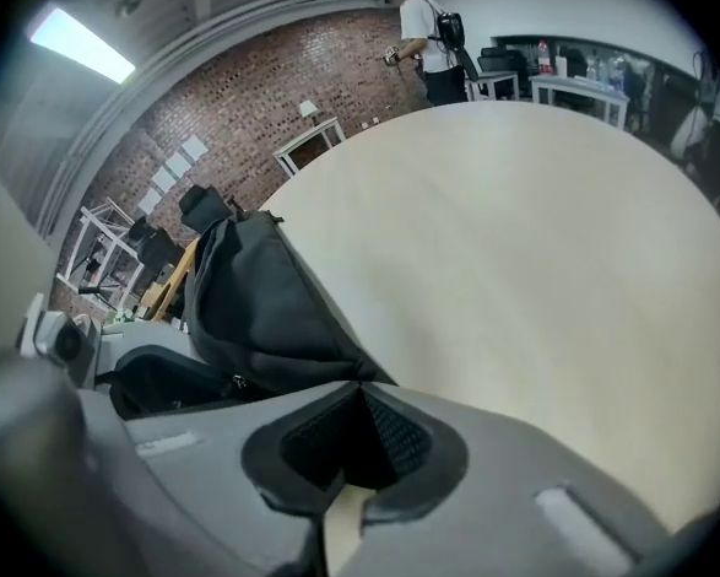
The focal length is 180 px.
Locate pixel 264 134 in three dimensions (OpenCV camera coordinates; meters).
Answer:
(-1.265, -2.014, 1.849)

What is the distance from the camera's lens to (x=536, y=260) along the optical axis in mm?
127

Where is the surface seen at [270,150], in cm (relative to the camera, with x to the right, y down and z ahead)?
(-121.6, -185.7, 201.2)

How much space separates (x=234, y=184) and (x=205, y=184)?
387 millimetres

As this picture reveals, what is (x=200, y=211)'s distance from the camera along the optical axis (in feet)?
5.103

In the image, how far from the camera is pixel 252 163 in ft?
6.501

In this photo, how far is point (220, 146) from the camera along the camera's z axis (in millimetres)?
1641

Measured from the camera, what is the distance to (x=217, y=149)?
5.381ft

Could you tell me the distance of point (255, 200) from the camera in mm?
2268

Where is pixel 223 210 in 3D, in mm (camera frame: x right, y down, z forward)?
(-1562, -889, 1753)

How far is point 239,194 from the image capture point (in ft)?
6.907

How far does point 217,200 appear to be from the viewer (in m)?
1.663

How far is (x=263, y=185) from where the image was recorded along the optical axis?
2.224 m
